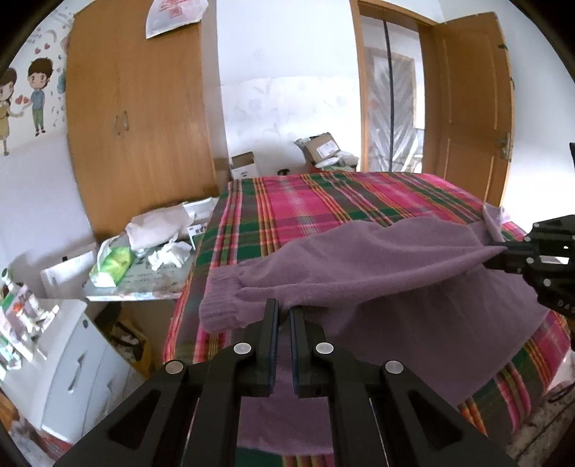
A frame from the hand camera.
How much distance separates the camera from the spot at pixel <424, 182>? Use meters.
0.611 meters

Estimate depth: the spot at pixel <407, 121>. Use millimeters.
1630 millimeters

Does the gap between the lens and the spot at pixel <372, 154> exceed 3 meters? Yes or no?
no

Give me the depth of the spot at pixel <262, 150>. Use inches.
55.9 inches

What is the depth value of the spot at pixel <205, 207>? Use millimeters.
577 millimeters

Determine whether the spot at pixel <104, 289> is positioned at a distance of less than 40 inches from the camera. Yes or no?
yes

